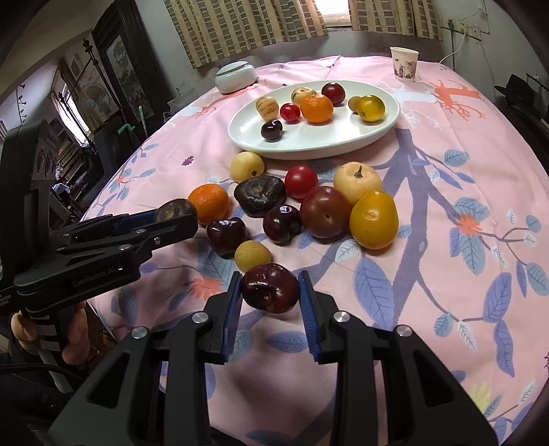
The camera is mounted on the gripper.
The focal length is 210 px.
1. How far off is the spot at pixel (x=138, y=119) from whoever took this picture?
1458 millimeters from the camera.
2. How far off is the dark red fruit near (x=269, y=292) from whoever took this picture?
111 millimeters from the camera.
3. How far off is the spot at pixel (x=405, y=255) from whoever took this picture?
136 millimeters from the camera.
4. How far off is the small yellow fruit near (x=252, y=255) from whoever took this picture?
156 millimeters from the camera.
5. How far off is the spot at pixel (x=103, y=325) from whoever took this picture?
159 millimeters from the camera.
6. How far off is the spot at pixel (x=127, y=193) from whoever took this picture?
345 millimeters from the camera.
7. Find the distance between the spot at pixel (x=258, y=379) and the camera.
It's 99 millimeters away.
